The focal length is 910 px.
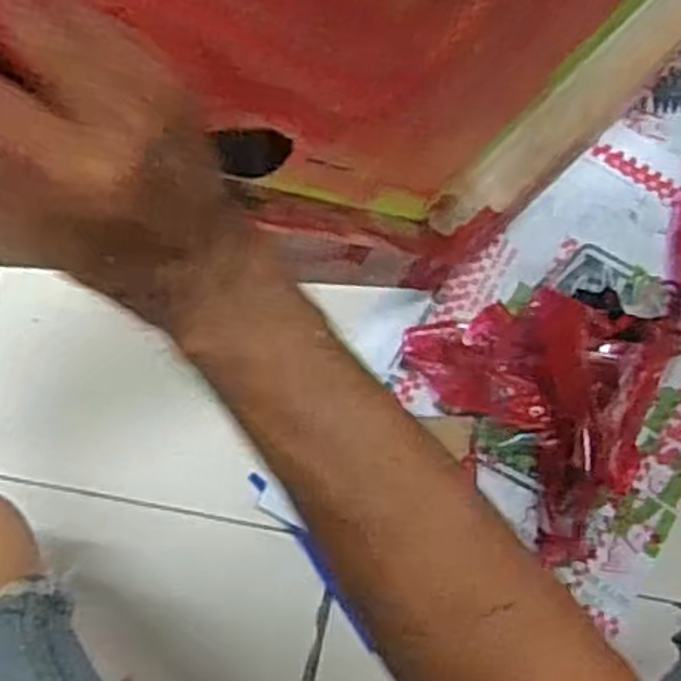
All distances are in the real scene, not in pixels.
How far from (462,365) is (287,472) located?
1.215 feet

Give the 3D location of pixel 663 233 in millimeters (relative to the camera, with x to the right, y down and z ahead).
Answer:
(269, -89, 728)

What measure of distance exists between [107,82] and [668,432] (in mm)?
557

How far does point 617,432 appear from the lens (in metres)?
0.645

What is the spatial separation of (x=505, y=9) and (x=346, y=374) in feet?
0.885

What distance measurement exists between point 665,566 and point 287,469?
0.451 meters

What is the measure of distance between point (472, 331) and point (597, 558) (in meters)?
0.206

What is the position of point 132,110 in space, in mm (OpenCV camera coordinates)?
(-60, -69, 294)

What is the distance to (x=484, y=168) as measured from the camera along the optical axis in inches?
25.79

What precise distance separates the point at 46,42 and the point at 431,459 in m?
0.196

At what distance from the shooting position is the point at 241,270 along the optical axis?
1.138 feet

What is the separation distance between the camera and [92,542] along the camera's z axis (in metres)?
0.736

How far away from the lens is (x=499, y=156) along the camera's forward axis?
652 mm

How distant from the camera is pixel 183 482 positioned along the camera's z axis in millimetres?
745

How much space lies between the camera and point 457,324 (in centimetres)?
72.6

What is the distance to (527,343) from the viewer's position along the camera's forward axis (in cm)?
70.8

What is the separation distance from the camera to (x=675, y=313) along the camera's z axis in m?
0.701

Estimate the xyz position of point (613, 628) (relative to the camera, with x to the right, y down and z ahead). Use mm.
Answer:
(214, 226, 683)
